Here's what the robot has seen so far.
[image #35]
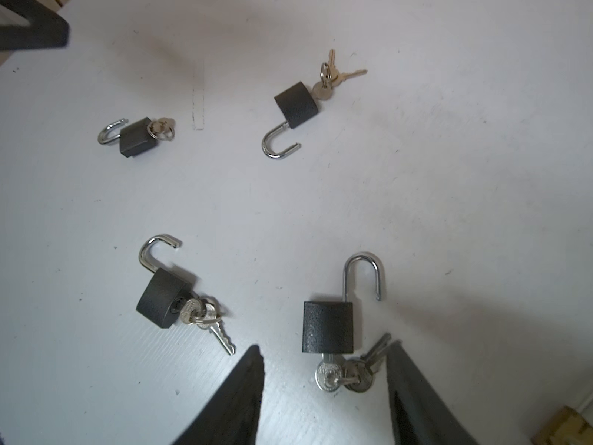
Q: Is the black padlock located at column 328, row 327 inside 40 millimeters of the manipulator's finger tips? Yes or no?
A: no
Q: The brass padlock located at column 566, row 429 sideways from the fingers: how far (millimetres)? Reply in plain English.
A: The lateral move that lines the hand up with the brass padlock located at column 566, row 429 is 118 millimeters right.
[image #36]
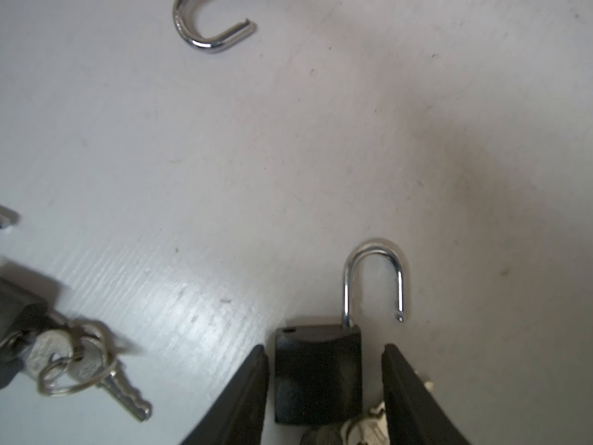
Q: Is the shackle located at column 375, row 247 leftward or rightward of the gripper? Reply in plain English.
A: With the gripper as reference, the shackle located at column 375, row 247 sits to the right.
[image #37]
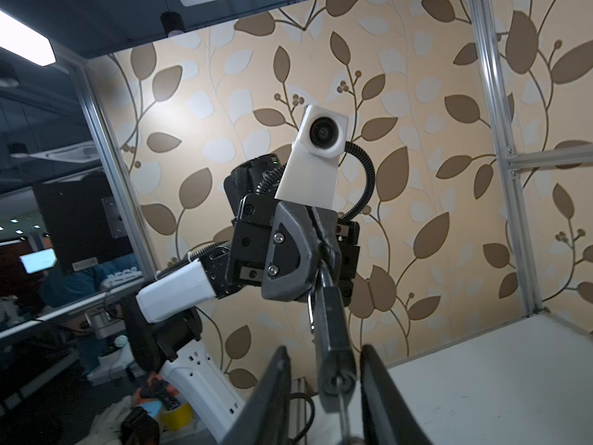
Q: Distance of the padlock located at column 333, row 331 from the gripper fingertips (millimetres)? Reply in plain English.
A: The straight-line distance between the gripper tips and the padlock located at column 333, row 331 is 17 millimeters.
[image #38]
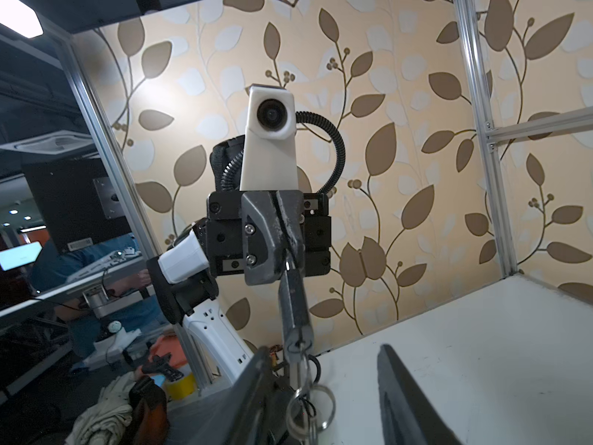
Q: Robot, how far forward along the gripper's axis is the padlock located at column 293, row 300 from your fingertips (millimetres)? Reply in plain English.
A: In the gripper's forward direction, the gap from the tips to the padlock located at column 293, row 300 measures 18 millimeters.
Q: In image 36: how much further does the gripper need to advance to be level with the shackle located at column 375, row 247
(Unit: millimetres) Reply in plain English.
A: The remaining forward travel before the fingers are even with the shackle located at column 375, row 247 is 24 millimeters.
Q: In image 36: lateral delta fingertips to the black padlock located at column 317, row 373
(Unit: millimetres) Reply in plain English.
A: The side-to-side move that centers the gripper on the black padlock located at column 317, row 373 is 2 millimeters left.
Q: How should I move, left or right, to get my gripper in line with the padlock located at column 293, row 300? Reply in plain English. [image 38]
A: Relative to my fingers, the padlock located at column 293, row 300 is on my left.
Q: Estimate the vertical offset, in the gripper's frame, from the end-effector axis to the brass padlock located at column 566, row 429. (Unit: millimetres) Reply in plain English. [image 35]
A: In the wrist view, the vertical jog that puts the tool tip in line with the brass padlock located at column 566, row 429 is 55 millimeters down.
